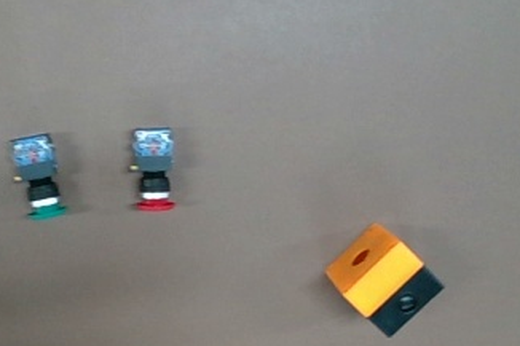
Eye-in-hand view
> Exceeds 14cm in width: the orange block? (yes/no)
no
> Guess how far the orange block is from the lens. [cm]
Close to 56.1cm.
